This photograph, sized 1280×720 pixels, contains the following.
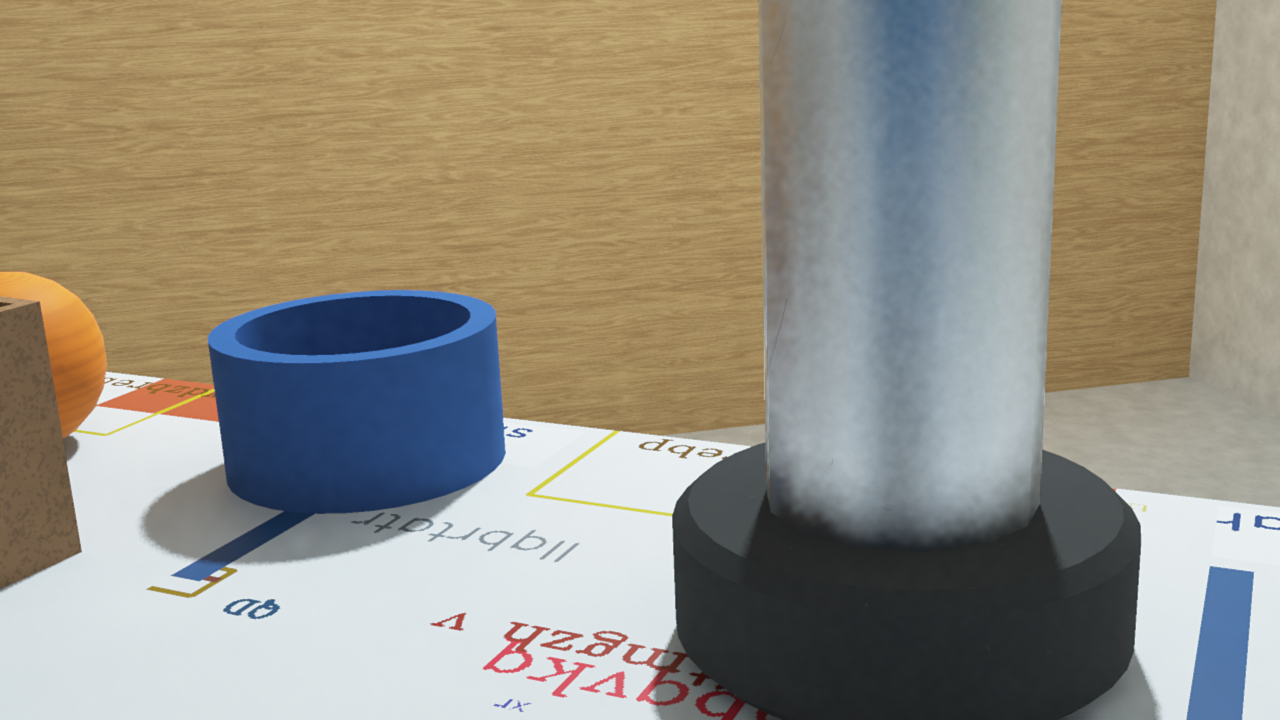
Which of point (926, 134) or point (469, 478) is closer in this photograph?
point (926, 134)

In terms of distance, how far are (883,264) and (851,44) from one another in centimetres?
4.4

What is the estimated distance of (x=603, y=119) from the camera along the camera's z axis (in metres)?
3.089

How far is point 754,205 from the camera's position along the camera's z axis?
321.8cm

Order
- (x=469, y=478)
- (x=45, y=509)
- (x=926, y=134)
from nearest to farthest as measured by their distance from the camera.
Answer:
(x=926, y=134) → (x=45, y=509) → (x=469, y=478)

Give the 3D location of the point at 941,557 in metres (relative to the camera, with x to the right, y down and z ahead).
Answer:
(0.063, 0.042, 0.288)

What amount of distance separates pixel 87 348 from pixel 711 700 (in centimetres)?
27.9

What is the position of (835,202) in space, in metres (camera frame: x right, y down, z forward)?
(0.040, -0.032, 0.277)

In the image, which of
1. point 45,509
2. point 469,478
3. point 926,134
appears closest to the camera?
point 926,134

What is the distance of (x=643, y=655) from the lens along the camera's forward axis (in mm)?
324

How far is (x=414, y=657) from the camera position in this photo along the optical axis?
1.076 ft

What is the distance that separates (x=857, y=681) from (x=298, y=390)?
0.666 ft

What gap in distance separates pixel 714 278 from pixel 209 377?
1.177 metres

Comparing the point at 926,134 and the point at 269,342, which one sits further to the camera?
the point at 269,342

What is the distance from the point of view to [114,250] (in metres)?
2.940

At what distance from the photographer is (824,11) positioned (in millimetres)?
268

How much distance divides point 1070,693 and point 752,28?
2.944 metres

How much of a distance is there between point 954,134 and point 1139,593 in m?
0.144

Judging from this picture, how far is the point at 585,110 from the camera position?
10.088 feet

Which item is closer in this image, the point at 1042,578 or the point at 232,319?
the point at 1042,578

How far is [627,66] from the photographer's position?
306.9cm

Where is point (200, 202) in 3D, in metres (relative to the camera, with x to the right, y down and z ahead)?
(-0.948, -0.340, 2.952)

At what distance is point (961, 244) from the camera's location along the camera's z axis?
27.4cm
